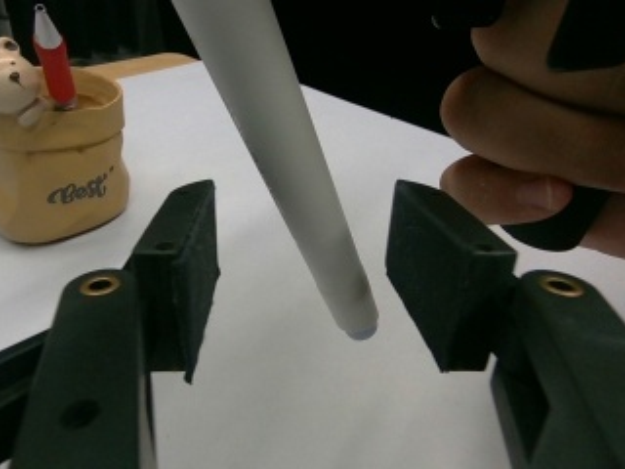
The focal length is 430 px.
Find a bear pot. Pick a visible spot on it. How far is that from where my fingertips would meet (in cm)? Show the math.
Where the fingertips would meet: pixel (291, 216), depth ≈ 10.8 cm
Bear pot: pixel (51, 163), depth ≈ 21.3 cm
Ahead = object depth − fingertip depth = 21.3 − 10.8 = 10.5 cm
Right of the fingertips ≈ -11.6 cm
Down from the fingertips ≈ -3.2 cm
Distance = √(ahead² + right² + down²) = √(10.5² + (-11.6)² + (-3.2)²) = 16.0 cm
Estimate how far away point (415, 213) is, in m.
0.097
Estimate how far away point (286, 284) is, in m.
0.244
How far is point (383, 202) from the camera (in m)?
0.332
